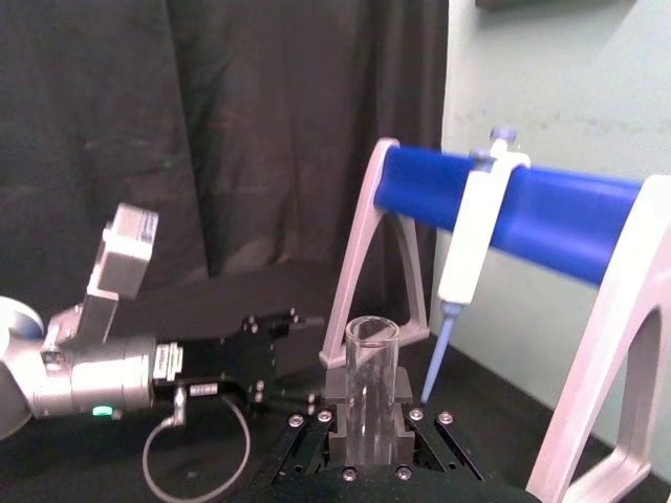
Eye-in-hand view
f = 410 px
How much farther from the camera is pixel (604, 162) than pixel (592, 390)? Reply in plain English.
Pixel (604, 162) is 14.6 inches farther back.
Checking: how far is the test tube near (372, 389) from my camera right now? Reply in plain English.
Roughly 5.6 inches from the viewpoint.
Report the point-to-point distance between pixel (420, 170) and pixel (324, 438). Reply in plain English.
roughly 12.7 inches
